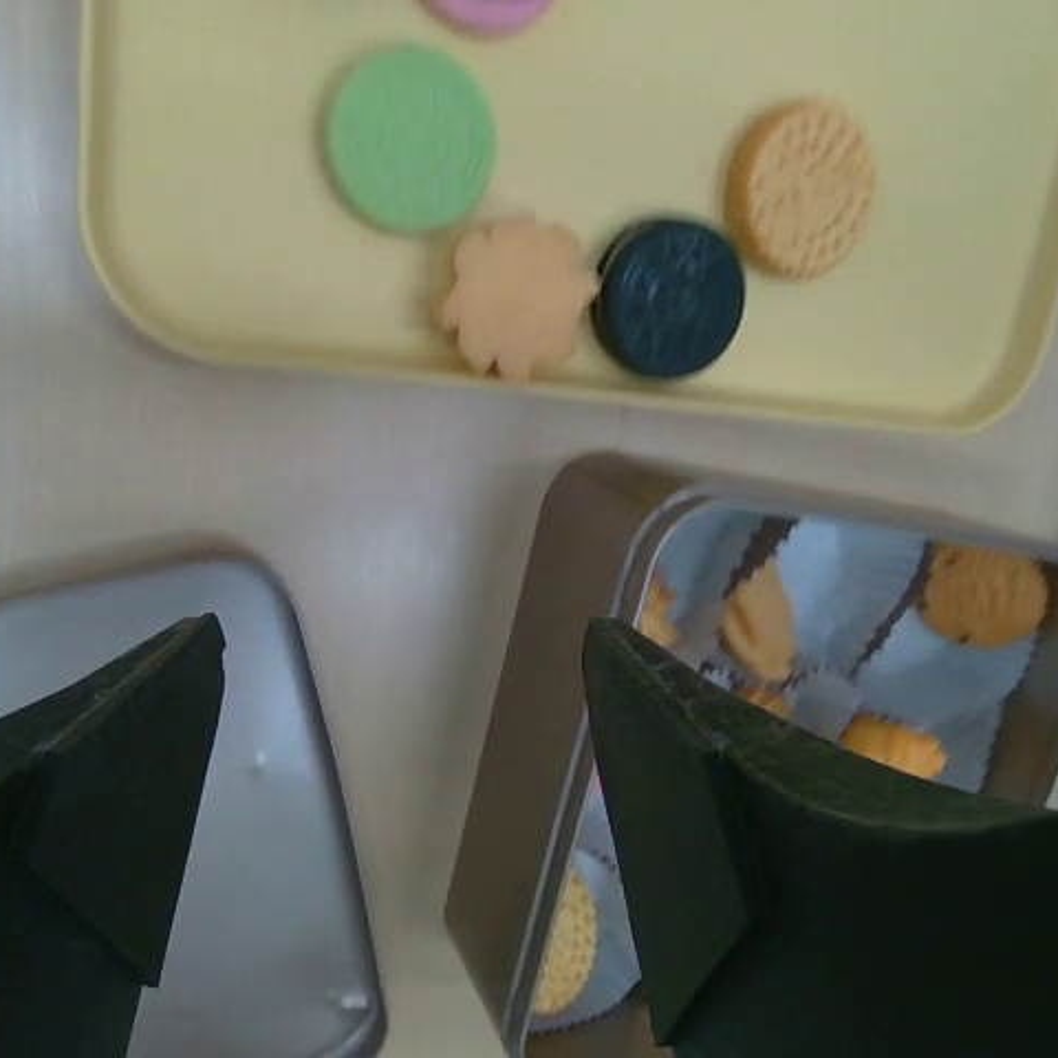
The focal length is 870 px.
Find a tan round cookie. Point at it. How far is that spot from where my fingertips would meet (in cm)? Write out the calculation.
Where the fingertips would meet: at (402, 635), depth ≈ 14.9 cm
Tan round cookie: at (799, 199), depth ≈ 24.7 cm
Forward = object depth - fingertip depth = 24.7 - 14.9 = 9.8 cm
Right of the fingertips ≈ 11.1 cm
Down from the fingertips ≈ -11.5 cm
Total distance = sqrt(forward^2 + right^2 + down^2) = sqrt(9.8^2 + 11.1^2 + (-11.5)^2) = 18.7 cm
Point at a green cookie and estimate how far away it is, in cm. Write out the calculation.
Position in the image: (413, 142)
Opposite edges: (411, 47), (411, 230)
Apparent span = 230 - 47 = 183 px
Actual span ≈ 4.2 cm
Depth = focal length * actual span / apparent span = 870 * 4.2 / 183 = 20.0 cm
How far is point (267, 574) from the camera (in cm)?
24.0
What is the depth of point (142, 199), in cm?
20.4
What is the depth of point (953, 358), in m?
0.293
